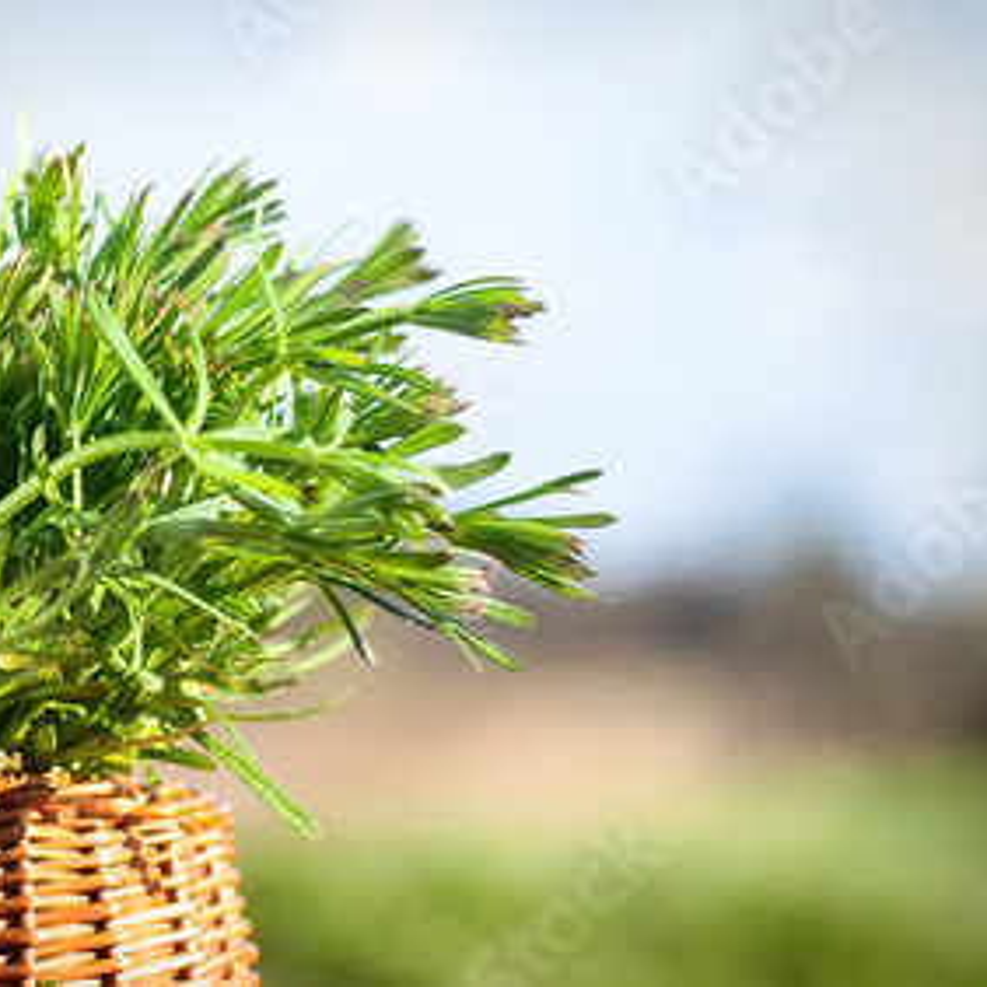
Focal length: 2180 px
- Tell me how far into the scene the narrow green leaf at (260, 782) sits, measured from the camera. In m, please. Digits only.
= 0.538
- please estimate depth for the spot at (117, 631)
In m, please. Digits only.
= 0.523
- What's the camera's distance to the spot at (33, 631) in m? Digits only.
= 0.512
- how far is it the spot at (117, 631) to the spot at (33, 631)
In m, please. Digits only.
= 0.021
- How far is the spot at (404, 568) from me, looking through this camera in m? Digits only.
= 0.497
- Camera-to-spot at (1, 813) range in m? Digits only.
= 0.505
